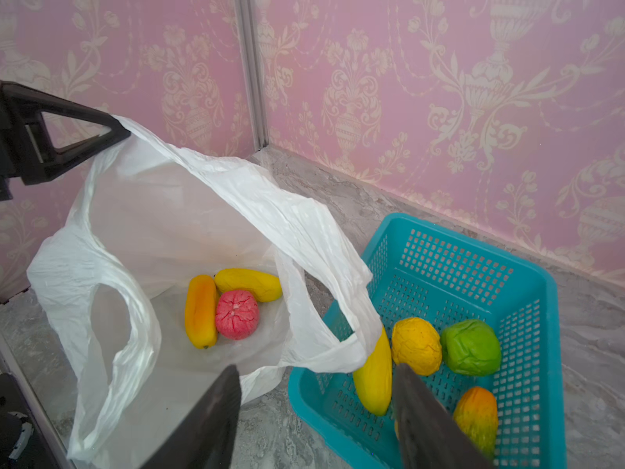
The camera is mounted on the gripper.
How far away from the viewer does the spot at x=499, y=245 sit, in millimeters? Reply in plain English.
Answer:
From the viewpoint of this photo, the spot at x=499, y=245 is 579 mm away.
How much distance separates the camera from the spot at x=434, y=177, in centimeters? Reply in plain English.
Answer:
The z-distance from the camera to the spot at x=434, y=177 is 63.0 cm.
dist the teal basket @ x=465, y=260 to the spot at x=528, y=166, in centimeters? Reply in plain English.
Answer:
The direct distance between the teal basket @ x=465, y=260 and the spot at x=528, y=166 works out to 23.2 cm.
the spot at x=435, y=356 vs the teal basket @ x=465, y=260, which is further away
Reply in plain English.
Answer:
Of the spot at x=435, y=356 and the teal basket @ x=465, y=260, the camera is farther from the teal basket @ x=465, y=260.
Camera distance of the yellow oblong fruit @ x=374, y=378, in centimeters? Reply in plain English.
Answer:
In camera coordinates, the yellow oblong fruit @ x=374, y=378 has a depth of 34.7 cm.
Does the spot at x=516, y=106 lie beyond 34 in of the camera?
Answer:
No
